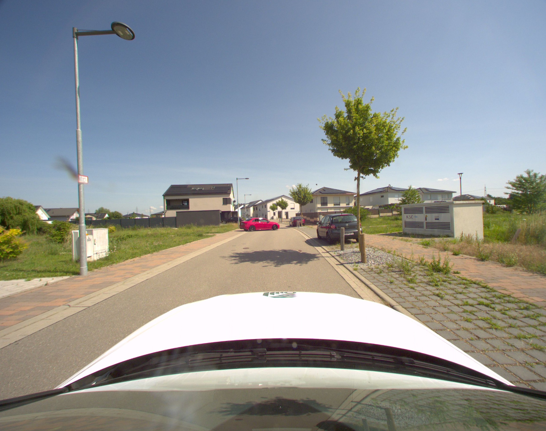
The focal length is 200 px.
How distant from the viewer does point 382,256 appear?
6343 millimetres

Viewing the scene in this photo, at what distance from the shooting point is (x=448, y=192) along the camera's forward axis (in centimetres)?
5610

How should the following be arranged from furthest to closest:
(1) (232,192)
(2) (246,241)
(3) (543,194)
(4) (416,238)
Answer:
(1) (232,192) > (3) (543,194) > (2) (246,241) > (4) (416,238)

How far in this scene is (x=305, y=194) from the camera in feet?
85.1

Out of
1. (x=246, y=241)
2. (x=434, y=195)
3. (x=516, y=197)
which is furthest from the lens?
(x=434, y=195)

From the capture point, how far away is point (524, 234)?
9.49 metres

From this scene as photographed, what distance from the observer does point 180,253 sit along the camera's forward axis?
8367 millimetres

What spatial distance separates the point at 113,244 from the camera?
8.97 metres

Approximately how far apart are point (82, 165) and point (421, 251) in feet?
34.1

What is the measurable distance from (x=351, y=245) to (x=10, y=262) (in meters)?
12.5

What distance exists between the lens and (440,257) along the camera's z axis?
233 inches

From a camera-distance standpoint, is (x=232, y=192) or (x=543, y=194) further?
(x=232, y=192)

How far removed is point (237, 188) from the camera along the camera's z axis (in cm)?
2628

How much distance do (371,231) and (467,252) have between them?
7.24 meters

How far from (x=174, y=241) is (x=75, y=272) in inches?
261

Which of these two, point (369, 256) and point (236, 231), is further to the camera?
point (236, 231)

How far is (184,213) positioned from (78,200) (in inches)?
1454

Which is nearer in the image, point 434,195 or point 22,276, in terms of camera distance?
point 22,276

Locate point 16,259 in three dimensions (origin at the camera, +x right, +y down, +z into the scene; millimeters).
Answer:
(-9311, 1603, 7303)

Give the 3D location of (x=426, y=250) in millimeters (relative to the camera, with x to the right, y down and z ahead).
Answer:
(5151, 1224, 7021)

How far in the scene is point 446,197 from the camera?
55.9m

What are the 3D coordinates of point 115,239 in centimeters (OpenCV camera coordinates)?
(-771, 118, 977)

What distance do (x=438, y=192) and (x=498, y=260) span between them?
204ft
